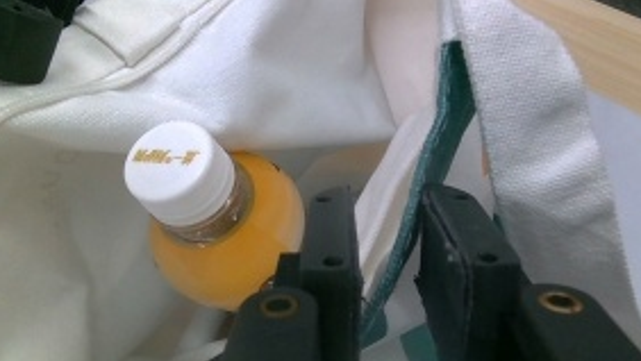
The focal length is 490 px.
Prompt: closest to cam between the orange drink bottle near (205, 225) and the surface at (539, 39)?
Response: The surface at (539, 39).

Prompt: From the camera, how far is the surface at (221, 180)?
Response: 153 millimetres.

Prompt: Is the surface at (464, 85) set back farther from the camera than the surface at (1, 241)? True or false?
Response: False.

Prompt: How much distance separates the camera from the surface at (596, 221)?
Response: 89 millimetres.

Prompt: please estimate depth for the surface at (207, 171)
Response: 146 millimetres.

